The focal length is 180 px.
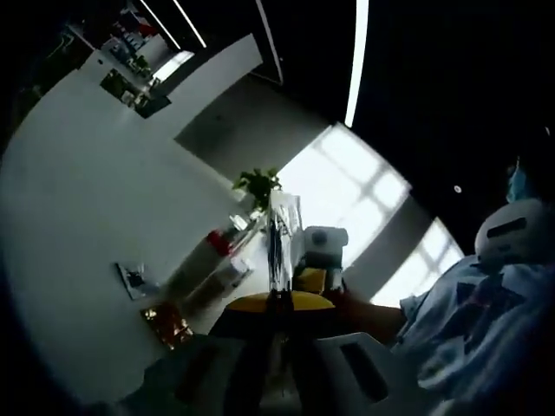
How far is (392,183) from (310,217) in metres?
1.411

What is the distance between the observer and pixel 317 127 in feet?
9.274

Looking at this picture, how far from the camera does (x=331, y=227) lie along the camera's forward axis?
0.292 meters

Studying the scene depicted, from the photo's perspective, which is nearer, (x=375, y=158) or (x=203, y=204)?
(x=203, y=204)

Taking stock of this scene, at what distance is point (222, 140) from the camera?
9.822 ft

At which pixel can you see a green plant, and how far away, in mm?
(256, 184), 1314 mm

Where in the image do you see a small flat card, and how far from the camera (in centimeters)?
[134, 279], 18.3 centimeters

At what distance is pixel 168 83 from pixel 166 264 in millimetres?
3112

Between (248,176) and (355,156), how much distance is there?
2027 millimetres

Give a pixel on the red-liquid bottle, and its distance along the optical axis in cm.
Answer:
(217, 247), 23.0 cm

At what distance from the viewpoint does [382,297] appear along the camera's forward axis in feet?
7.059

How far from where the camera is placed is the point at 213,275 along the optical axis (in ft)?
0.780

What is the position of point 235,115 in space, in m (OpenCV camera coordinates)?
(-0.848, -1.717, 3.061)

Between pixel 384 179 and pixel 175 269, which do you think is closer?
pixel 175 269

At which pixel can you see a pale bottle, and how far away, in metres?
(228,276), 0.235 metres

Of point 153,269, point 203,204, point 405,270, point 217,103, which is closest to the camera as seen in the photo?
point 153,269

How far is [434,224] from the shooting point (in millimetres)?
2191

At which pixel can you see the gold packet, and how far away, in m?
[166, 323], 0.174 m

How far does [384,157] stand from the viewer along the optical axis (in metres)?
2.566

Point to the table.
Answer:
[78, 226]

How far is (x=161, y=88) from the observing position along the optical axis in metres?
2.005

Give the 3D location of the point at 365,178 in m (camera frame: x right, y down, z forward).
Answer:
(1.288, -0.436, 2.571)

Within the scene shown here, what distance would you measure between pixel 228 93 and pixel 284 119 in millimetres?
1432
